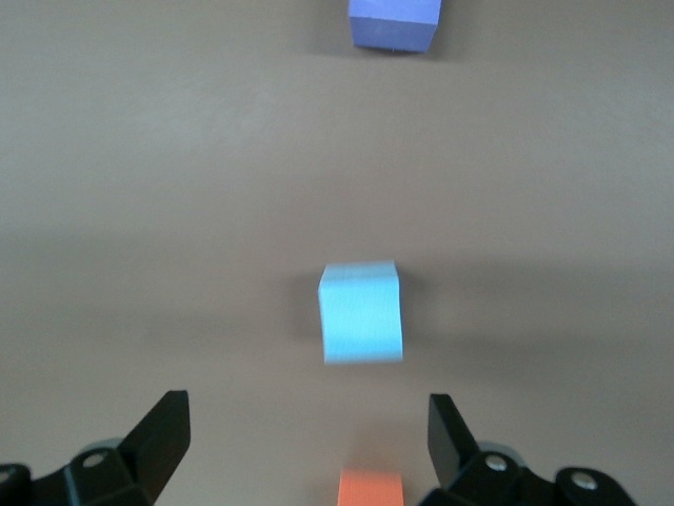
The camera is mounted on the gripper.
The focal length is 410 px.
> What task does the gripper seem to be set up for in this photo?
Picking up blocks
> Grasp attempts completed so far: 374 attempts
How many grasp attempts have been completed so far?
374 attempts
> What's the distance from my viewpoint to the blue block at pixel (x=360, y=312)? [cm] Roughly is fine. Number only.
30
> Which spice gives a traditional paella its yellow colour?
Saffron
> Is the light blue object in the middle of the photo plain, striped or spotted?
Plain
> At what distance from the camera does the orange block at pixel (x=371, y=489) appear? [cm] Roughly is fine. Number only.
38
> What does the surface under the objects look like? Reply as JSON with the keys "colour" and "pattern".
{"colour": "greyish beige", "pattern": "plain"}
